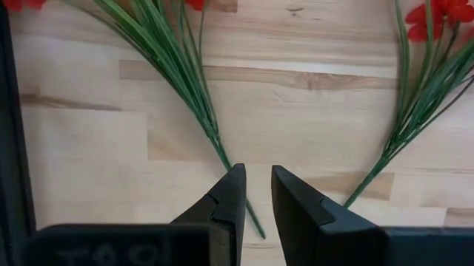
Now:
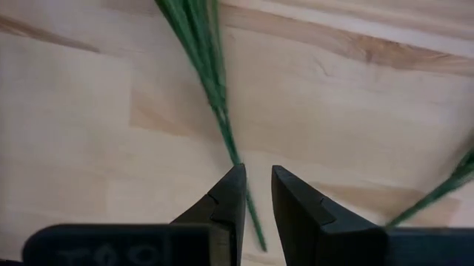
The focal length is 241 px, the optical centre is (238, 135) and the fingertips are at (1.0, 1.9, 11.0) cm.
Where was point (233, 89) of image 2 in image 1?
[221, 122]
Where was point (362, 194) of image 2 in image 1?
[327, 181]
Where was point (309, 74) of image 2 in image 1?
[272, 103]
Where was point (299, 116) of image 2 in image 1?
[271, 132]
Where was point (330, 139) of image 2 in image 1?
[296, 145]
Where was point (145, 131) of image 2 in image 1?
[161, 162]
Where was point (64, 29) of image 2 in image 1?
[93, 98]
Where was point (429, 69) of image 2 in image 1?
[350, 87]
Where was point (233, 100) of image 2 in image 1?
[223, 129]
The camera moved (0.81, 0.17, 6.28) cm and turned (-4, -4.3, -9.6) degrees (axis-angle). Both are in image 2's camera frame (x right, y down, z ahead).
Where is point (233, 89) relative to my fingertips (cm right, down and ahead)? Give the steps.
Match in image 1: (221, 122)
Lens distortion: small
With the camera's turn undone = (221, 122) rotated by (4, 4.3, 9.6) degrees = (243, 104)
Parallax in y = 104 − 89 = 15 px
Pixels from centre = 104 − 135 = -31 px
Depth = (focal length × move down − pixels from centre × move ahead) / parallax = (241 × 0.17 − (-31) × 6.28) / 15 = (40.97 − (-194.68)) / 15 = 235.65 / 15 = 15.7 cm
Right of the camera = (x − centre x) × depth / focal length = (233 − 238) × 15.7 / 241 = -0.3 cm
Down from the camera = (y − centre y) × depth / focal length = (89 − 135) × 15.7 / 241 = -3.0 cm
From the fingertips = (right, down, depth) − fingertips = (-0.3, -3.0, 15.7) − (1.0, 1.9, 11.0) = (-1.3, -4.9, 4.7) cm
Would closing now pinch that exact spot? no
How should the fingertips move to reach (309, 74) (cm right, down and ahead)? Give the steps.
Match in image 1: (272, 103)
Lens distortion: small
With the camera's turn undone = (272, 103) rotated by (4, 4.3, 9.6) degrees = (298, 93)
Parallax in y = 93 − 74 = 19 px
Pixels from centre = 93 − 135 = -42 px
Depth = (focal length × move down − pixels from centre × move ahead) / parallax = (241 × 0.17 − (-42) × 6.28) / 19 = (40.97 − (-263.76)) / 19 = 304.73 / 19 = 16.0 cm
Right of the camera = (x − centre x) × depth / focal length = (309 − 238) × 16.0 / 241 = 4.7 cm
Down from the camera = (y − centre y) × depth / focal length = (74 − 135) × 16.0 / 241 = -4.0 cm
From the fingertips = (right, down, depth) − fingertips = (4.7, -4.0, 16.0) − (1.0, 1.9, 11.0) = (3.7, -5.9, 5.0) cm
Would closing now pinch that exact spot? no
